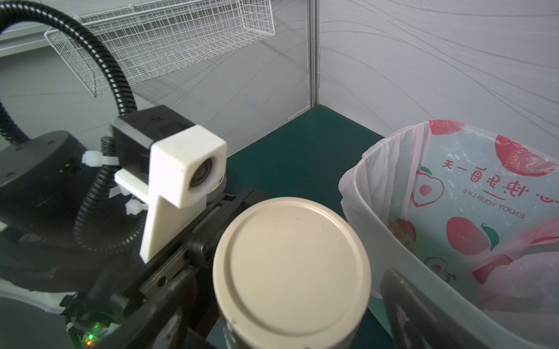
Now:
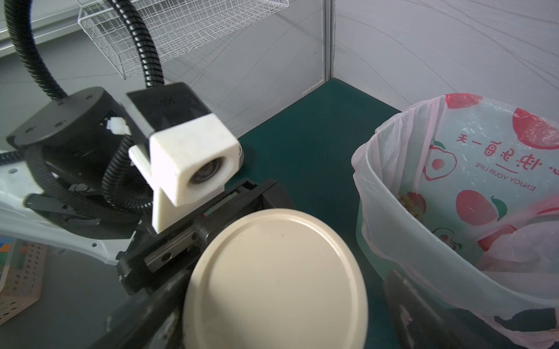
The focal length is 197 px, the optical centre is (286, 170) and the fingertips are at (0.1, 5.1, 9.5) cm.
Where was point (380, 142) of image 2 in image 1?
[367, 167]
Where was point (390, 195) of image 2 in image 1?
[378, 222]
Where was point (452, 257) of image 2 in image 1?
[444, 289]
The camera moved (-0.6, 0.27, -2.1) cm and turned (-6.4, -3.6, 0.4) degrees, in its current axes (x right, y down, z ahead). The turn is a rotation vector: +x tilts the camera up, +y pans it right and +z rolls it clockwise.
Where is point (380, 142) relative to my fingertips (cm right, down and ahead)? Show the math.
In image 1: (367, 167)
Lens distortion: small
Corrected for the turn = (367, 167) rotated by (6.4, 3.6, -0.4) degrees = (383, 144)
Shift in x = 383 - 380 = 3 px, too small to triangulate
Estimated depth ~ 26.7 cm
Right of the camera ~ 12.7 cm
Down from the camera ~ -3.5 cm
Offset = (right, down, depth) - fingertips = (12.7, -3.5, 26.7) - (0.1, 5.1, 9.5) = (12.6, -8.6, 17.2) cm
Between the fingers? no
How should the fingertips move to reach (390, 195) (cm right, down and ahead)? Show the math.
In image 1: (378, 222)
Lens distortion: small
Corrected for the turn = (378, 222) rotated by (6.4, 3.6, -0.4) degrees = (392, 200)
Shift in y = 200 - 195 = 5 px, too small to triangulate
Estimated depth ~ 20.6 cm
Right of the camera = (x - centre x) * depth / focal length = (390 - 286) * 20.6 / 197 = 10.9 cm
Down from the camera = (y - centre y) * depth / focal length = (195 - 170) * 20.6 / 197 = 2.6 cm
Offset = (right, down, depth) - fingertips = (10.9, 2.6, 20.6) - (0.1, 5.1, 9.5) = (10.8, -2.5, 11.1) cm
Between the fingers? no
